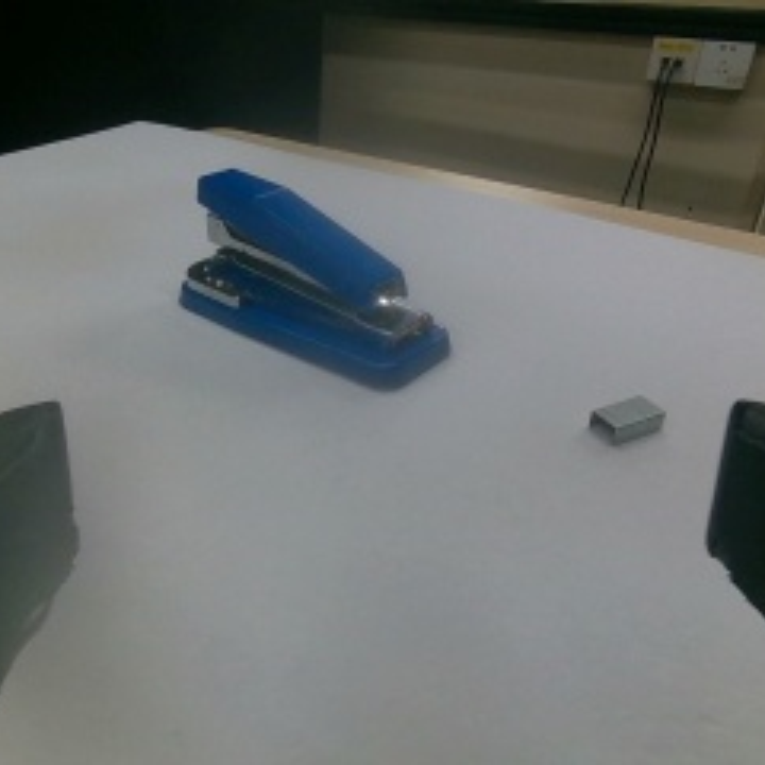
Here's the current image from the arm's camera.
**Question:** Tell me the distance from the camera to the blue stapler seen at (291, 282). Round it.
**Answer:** approximately 12 in

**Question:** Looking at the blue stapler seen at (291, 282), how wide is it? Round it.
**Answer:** approximately 2 in

